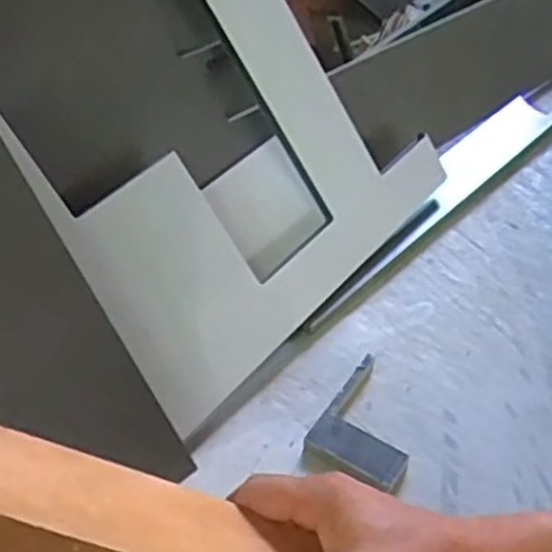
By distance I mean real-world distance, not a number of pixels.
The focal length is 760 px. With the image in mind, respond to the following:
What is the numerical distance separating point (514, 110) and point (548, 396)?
53.2 centimetres

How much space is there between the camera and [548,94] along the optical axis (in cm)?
121.9

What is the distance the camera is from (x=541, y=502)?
28.67 inches

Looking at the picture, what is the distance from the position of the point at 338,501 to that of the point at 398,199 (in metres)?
0.65

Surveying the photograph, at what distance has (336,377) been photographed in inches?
33.02

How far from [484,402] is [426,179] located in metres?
0.32

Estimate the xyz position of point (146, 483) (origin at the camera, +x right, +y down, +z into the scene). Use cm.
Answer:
(-6.2, 9.9, 36.5)

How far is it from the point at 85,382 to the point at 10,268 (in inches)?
4.67

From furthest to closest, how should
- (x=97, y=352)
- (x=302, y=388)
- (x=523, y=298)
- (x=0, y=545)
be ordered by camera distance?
(x=523, y=298) → (x=302, y=388) → (x=97, y=352) → (x=0, y=545)

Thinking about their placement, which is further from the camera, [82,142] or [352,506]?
[82,142]

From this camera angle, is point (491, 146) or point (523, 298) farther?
point (491, 146)

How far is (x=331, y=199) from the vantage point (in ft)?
2.99

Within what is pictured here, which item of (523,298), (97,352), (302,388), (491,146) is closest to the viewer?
(97,352)

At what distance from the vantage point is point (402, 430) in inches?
31.00

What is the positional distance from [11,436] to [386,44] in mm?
954

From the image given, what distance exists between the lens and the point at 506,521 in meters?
0.35

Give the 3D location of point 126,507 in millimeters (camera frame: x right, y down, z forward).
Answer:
(-68, 106, 348)

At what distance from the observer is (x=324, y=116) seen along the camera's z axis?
892 mm

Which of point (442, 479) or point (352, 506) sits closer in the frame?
point (352, 506)

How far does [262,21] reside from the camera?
2.779 ft

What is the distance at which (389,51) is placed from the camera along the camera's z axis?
45.77 inches

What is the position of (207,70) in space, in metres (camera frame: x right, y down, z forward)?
(-0.076, -0.230, 0.854)

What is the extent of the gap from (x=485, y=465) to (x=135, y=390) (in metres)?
0.35
